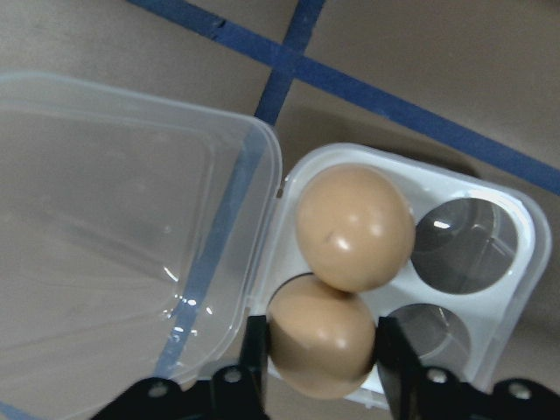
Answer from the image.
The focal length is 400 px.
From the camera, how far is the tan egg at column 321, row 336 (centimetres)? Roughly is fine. From the viewpoint of this photo, the tan egg at column 321, row 336 is 14 cm away.
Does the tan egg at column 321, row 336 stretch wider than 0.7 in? yes
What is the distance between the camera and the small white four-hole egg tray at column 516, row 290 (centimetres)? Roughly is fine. The range from the camera to the small white four-hole egg tray at column 516, row 290 is 16 cm.
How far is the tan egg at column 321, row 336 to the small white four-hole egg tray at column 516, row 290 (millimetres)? The vector from the tan egg at column 321, row 336 to the small white four-hole egg tray at column 516, row 290 has a length of 82 mm.
